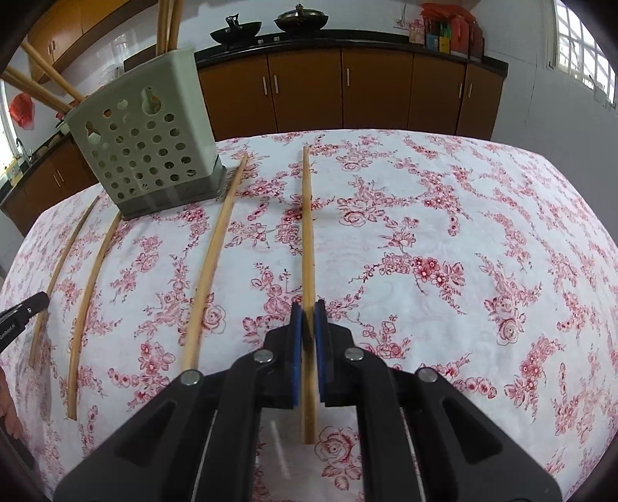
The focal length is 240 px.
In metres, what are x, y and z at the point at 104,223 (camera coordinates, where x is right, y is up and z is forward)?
(-0.251, 0.036, 0.212)

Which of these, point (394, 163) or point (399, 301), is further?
point (394, 163)

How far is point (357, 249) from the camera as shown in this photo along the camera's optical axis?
0.528 ft

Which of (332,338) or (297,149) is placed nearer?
(332,338)

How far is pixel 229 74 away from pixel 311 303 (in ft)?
4.34

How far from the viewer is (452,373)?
100 millimetres

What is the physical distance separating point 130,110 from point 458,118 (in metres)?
1.73

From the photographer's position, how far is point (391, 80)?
3.331 feet

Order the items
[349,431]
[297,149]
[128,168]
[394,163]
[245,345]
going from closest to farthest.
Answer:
[349,431], [245,345], [128,168], [394,163], [297,149]

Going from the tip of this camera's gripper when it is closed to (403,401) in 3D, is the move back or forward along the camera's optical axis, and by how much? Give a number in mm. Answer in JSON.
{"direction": "back", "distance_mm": 64}

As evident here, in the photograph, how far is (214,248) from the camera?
16.6 cm

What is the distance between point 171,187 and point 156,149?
44 mm

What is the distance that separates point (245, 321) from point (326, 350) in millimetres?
65

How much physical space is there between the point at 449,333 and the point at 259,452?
122mm

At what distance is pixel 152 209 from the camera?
20.8 cm

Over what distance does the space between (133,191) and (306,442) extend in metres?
0.26

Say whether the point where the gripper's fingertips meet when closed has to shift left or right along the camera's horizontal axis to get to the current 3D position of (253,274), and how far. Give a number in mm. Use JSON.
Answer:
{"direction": "left", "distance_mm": 37}

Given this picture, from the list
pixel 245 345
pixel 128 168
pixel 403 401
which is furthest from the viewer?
pixel 128 168

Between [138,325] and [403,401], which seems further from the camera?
[138,325]

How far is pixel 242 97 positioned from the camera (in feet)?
3.46

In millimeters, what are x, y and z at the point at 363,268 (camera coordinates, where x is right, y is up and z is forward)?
(36, -11, 150)

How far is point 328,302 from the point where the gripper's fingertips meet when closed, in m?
0.01

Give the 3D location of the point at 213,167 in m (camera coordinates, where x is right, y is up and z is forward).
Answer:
(-0.091, 0.082, 0.205)

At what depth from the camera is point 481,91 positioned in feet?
3.19

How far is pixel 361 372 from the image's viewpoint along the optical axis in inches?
2.75

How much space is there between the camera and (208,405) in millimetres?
62

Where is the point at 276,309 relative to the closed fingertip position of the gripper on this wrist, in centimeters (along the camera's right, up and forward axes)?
(-2.0, 0.3, 0.6)
